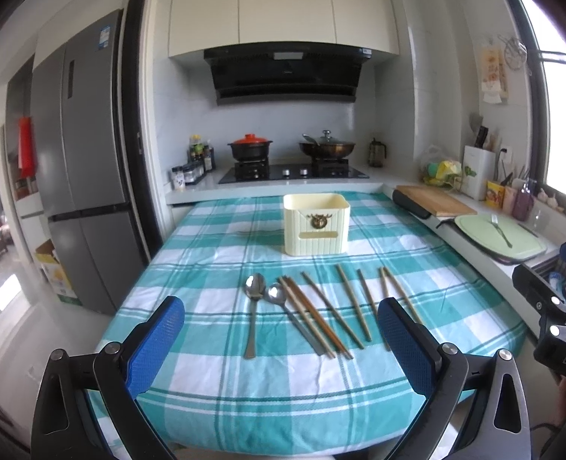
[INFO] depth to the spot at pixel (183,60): 96.6 centimeters
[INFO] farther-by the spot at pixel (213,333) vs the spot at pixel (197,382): 9.3 centimeters
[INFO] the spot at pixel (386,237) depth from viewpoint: 64.4 centimeters
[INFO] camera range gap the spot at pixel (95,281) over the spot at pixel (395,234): 45.4 centimeters
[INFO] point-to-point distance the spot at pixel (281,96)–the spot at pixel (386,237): 109.1 centimeters
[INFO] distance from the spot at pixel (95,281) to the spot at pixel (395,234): 166.0 centimeters
